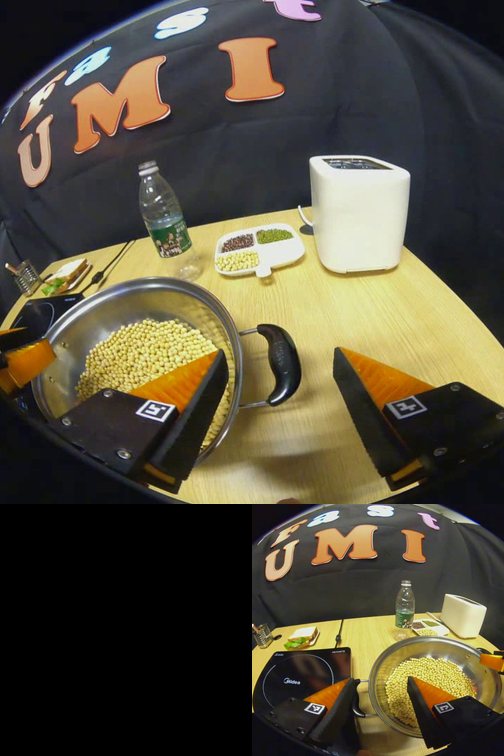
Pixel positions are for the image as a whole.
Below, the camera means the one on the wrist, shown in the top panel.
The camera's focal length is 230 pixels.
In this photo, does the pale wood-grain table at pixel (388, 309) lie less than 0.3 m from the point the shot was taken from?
yes
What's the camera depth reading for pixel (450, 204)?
About 0.441 m from the camera.
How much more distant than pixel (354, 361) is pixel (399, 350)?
It's 0.054 m farther away.
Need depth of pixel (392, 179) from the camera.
It's about 0.199 m away.
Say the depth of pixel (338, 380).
It's roughly 0.119 m from the lens.
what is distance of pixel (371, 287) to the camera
That's 0.255 m.
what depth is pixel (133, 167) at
That's 0.541 m.
